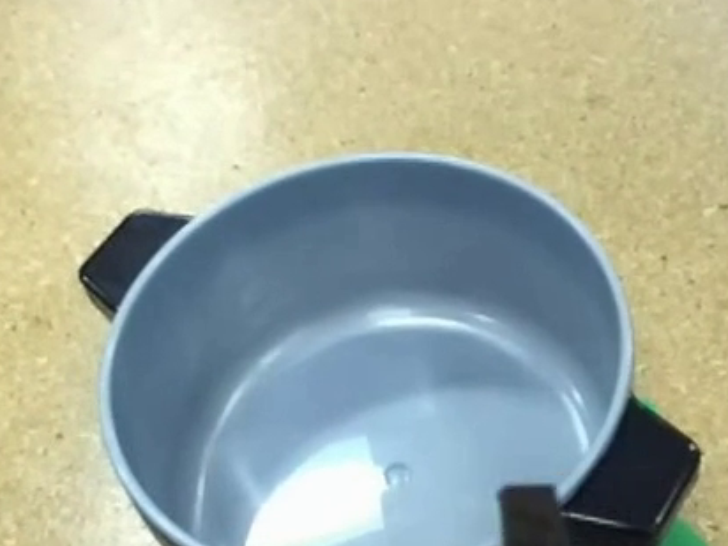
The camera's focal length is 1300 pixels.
What's the depth to the spot at pixel (649, 57)? Give it in cm. Reply in plain English. Answer: It's about 43.6 centimetres away.
Give me the depth of the spot at pixel (246, 85). Give it in cm. Reply in plain English. Answer: It's about 45.5 centimetres away.
Tell me the distance from the camera to the spot at pixel (622, 144). Give it in cm. Reply in plain English. Answer: That's 41.1 centimetres.
Could you check which is nearer to the camera, the spot at pixel (638, 442) or the spot at pixel (446, 525)? Reply in plain English. Answer: The spot at pixel (638, 442).
What distance is the spot at pixel (373, 273) from the camera at? Give it in cm. Reply in plain English. Answer: Somewhere near 36.2 centimetres.
What depth does the camera see the spot at pixel (108, 69) at? Give it in cm. Reply in plain English. Answer: Somewhere near 47.1 centimetres.
Calculate the distance from the spot at pixel (108, 69) to the spot at pixel (649, 57). Give it in cm. Reply in plain English. Answer: About 18.7 centimetres apart.
